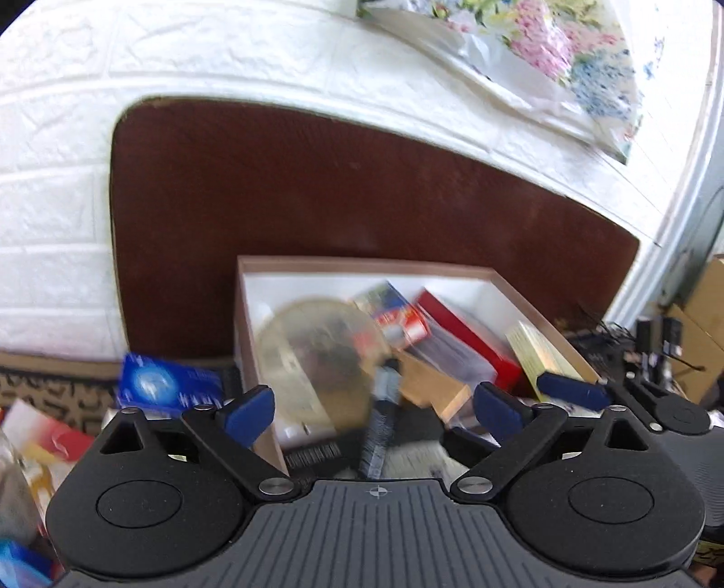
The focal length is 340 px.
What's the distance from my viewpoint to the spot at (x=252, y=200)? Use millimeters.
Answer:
260 millimetres.
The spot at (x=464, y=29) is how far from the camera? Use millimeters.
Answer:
203 millimetres.
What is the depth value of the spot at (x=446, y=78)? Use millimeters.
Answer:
270 millimetres.
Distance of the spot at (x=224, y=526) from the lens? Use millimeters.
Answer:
46 millimetres.
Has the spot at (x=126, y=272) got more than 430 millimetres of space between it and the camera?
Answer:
No.
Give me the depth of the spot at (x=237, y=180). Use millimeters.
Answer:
245 millimetres.
